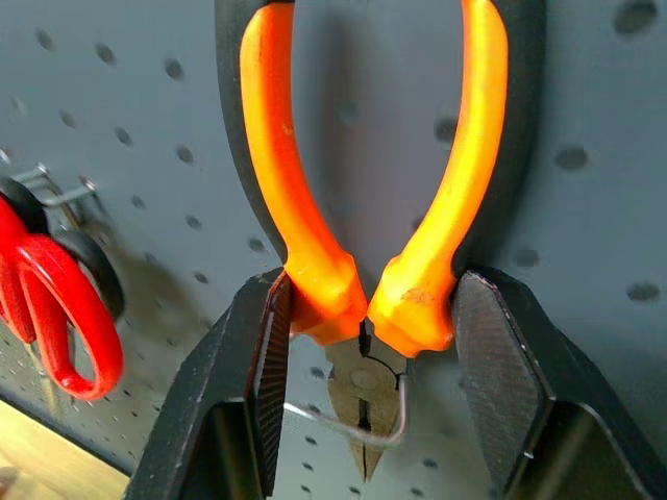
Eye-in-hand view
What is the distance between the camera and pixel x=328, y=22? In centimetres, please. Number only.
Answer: 8.0
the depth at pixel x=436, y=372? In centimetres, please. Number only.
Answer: 12.0
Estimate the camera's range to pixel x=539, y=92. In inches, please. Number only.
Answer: 2.8
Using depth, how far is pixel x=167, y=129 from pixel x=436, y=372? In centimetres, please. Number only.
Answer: 10.1
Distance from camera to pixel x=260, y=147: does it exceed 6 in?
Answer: nope
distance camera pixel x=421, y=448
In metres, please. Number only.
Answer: 0.143
